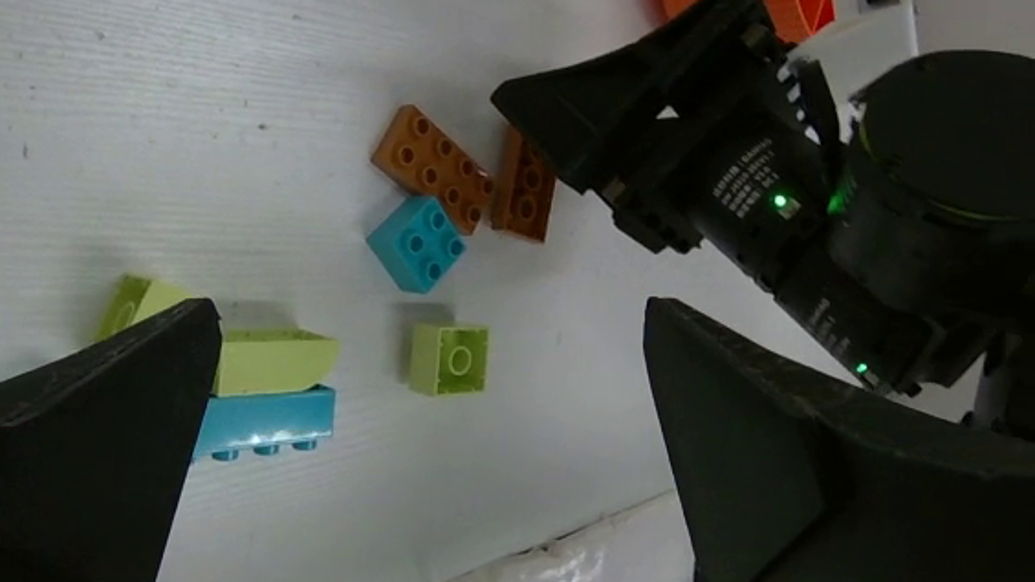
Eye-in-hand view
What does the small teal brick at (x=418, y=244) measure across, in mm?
36 mm.

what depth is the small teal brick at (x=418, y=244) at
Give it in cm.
31.4 cm.

